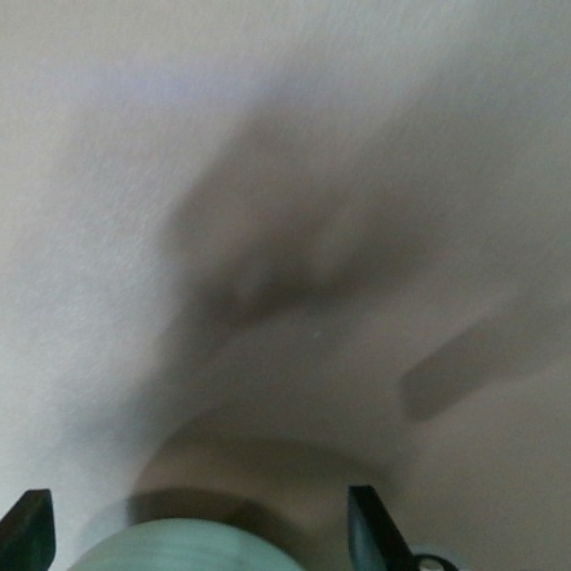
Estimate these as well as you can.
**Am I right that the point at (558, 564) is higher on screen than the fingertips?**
No.

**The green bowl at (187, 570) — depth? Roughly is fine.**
Roughly 18 cm.

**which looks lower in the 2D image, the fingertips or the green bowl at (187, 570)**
The green bowl at (187, 570).

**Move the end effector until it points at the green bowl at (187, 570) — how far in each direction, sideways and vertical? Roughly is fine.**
1 cm left / 3 cm down.

